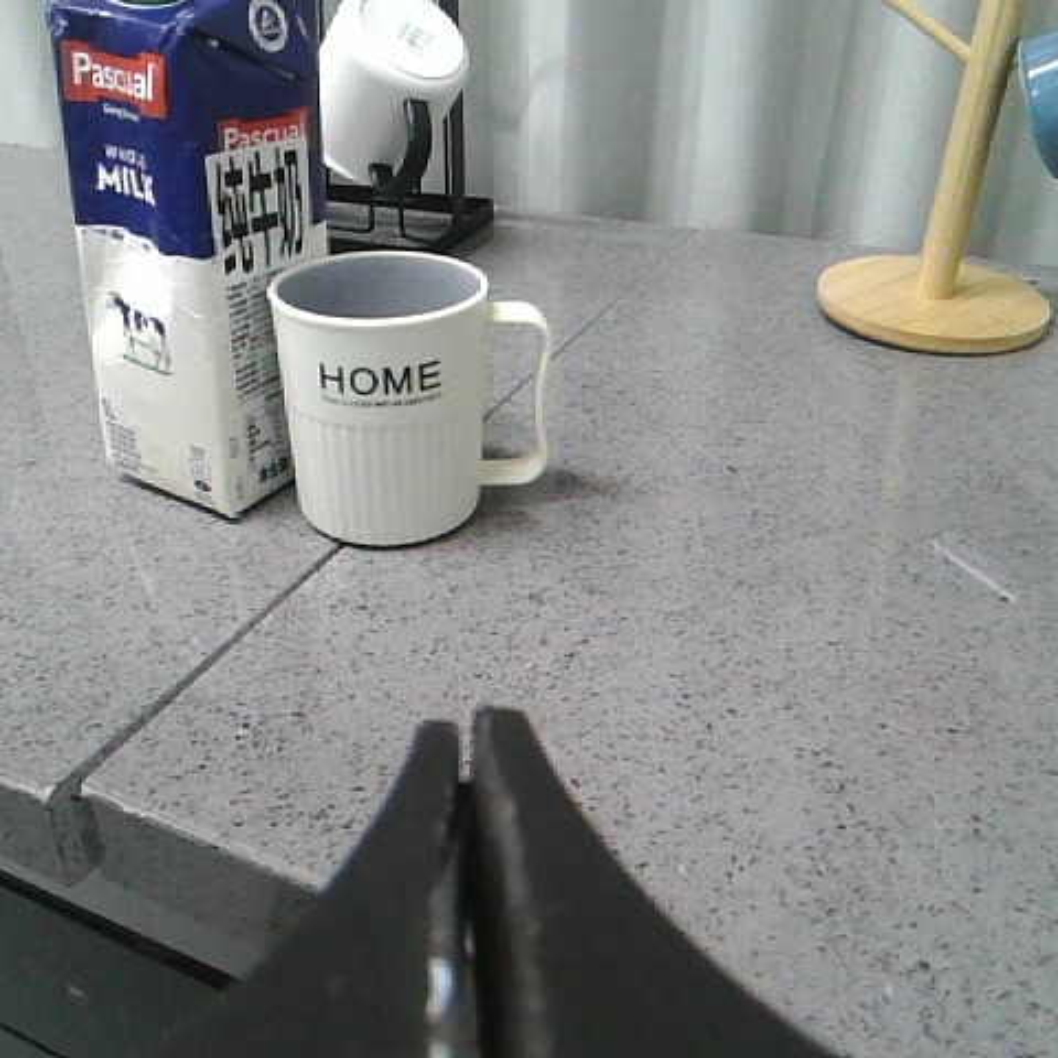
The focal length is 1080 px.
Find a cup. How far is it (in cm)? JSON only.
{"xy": [391, 397], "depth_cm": 39.0}
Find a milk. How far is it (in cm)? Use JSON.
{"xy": [188, 276], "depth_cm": 39.1}
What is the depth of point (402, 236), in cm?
77.3
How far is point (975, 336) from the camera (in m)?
0.57
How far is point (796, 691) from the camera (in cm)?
35.0
